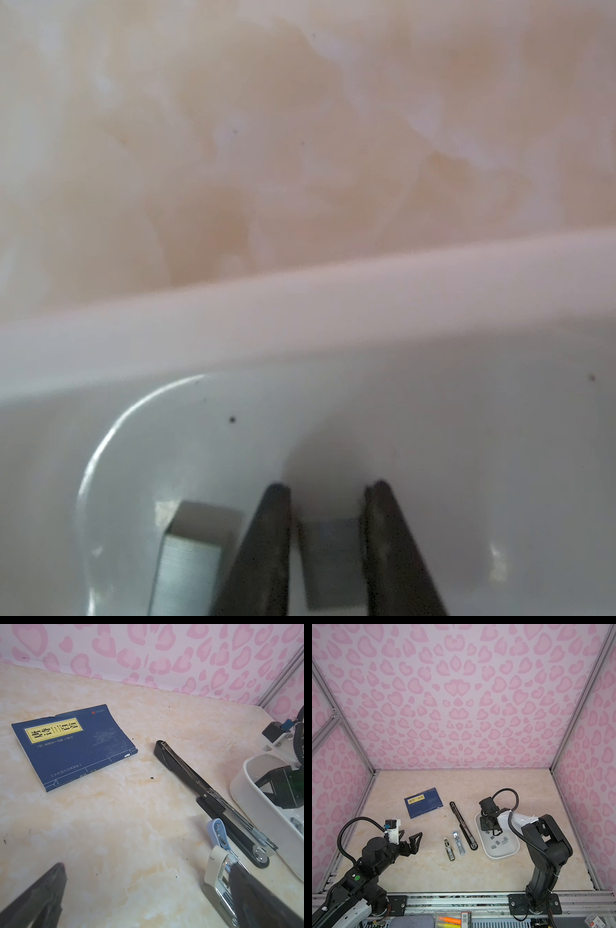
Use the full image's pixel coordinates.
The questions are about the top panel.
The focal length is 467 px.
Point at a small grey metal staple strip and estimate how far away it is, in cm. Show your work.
Pixel: (331, 563)
Opposite edges: (326, 519), (337, 608)
Apparent span = √((337 - 326)² + (608 - 519)²) = 90 px
Actual span ≈ 1.8 cm
Depth = focal length × actual span / apparent span = 467 × 1.8 / 90 = 9.3 cm
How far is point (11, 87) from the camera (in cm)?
9.9
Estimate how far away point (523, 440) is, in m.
0.092
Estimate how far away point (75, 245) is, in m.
0.100
